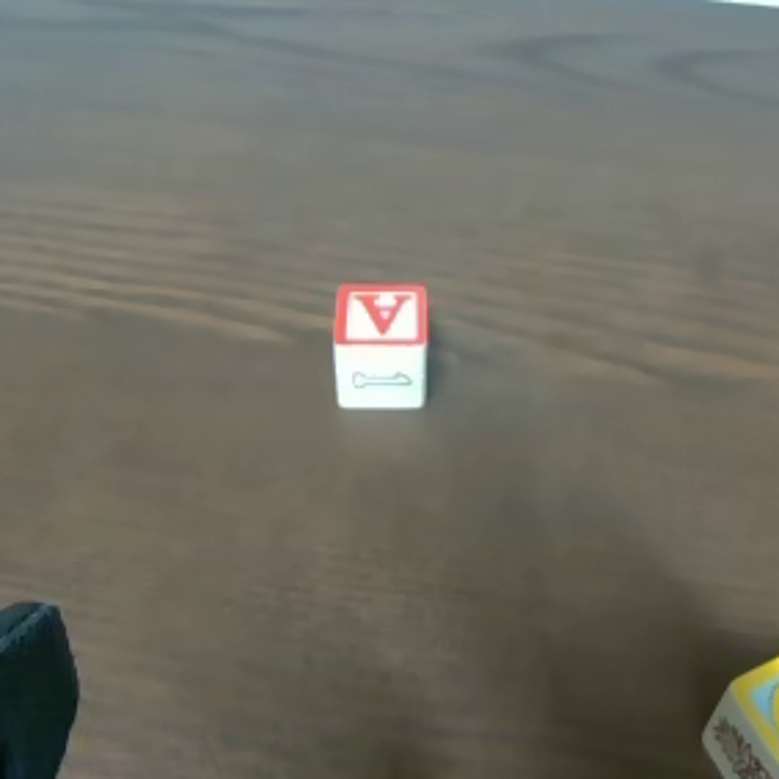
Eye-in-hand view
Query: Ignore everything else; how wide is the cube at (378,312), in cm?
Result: I'd say 2.9 centimetres.
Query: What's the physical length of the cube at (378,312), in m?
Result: About 0.042 metres, I think.
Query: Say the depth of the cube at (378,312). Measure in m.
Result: The camera is 0.298 metres from the cube at (378,312).
